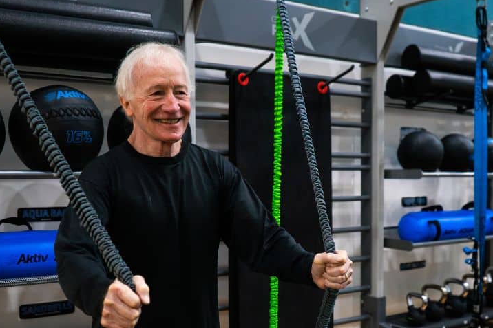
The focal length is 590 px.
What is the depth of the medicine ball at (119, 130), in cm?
245.7
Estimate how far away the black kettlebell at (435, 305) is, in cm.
354.5
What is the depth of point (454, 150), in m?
3.71
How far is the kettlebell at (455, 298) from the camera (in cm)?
366.4
